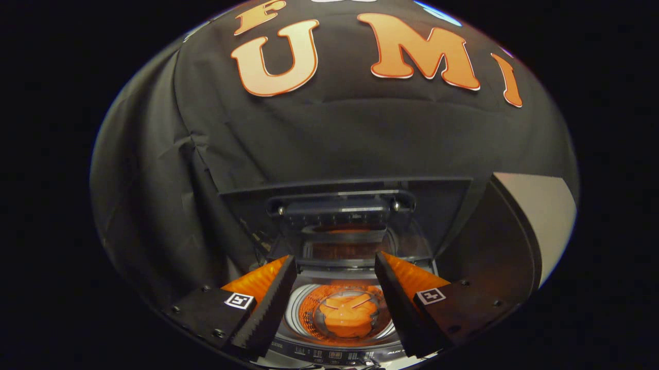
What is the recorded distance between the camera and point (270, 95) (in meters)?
0.44

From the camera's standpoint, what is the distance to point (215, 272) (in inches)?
20.90

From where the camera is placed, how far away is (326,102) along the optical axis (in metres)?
0.45

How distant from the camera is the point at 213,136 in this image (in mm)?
506

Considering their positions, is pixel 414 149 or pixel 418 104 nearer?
pixel 418 104

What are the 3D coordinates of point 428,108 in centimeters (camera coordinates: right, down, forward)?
(29.4, -28.5, 39.6)

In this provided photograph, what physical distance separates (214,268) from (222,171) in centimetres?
53.6

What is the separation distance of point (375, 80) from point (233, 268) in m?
1.20

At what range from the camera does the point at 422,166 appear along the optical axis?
54.1 cm

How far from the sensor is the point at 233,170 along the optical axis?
64.3 cm

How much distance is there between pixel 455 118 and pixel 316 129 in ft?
1.58

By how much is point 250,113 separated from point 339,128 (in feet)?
1.10

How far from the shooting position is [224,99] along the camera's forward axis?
445mm

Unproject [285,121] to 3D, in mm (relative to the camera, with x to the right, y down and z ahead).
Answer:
(-168, -262, 513)

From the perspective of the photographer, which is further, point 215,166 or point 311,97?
point 215,166

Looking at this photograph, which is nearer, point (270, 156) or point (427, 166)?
point (427, 166)

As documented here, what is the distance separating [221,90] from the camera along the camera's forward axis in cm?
41.1

